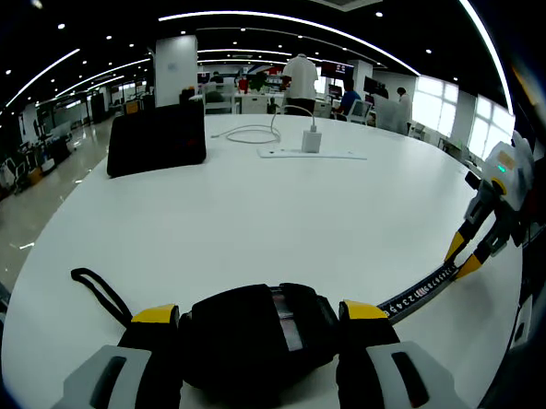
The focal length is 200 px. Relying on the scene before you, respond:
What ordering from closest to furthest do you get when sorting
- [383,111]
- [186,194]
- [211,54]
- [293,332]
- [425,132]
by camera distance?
1. [293,332]
2. [186,194]
3. [383,111]
4. [425,132]
5. [211,54]

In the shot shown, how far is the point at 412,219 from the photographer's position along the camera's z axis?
0.893 ft

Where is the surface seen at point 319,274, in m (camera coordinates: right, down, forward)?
(0.046, 0.069, 0.181)

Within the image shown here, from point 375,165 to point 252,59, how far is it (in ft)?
21.062

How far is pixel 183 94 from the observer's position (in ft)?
13.201

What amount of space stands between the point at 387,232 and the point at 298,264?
0.147 metres

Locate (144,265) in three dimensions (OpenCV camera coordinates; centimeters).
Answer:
(-13.4, 6.3, 16.5)

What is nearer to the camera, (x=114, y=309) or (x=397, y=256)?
(x=114, y=309)

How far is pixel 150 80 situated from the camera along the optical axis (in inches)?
156.12

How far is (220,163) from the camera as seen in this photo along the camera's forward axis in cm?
37.8

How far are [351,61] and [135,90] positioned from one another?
6.919m

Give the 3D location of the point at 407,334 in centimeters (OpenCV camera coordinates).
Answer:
(12.7, 12.0, 12.0)

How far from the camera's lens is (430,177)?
47.6 cm

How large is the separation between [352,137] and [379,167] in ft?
0.942

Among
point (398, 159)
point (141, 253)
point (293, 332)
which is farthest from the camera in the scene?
point (398, 159)

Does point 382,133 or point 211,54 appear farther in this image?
point 211,54

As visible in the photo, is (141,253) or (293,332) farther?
(141,253)

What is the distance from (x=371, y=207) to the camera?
28.8cm

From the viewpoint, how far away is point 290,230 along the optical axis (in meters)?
0.231

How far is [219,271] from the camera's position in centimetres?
17.6

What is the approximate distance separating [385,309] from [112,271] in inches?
10.90

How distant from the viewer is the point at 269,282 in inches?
6.71

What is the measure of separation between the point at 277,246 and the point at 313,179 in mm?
180
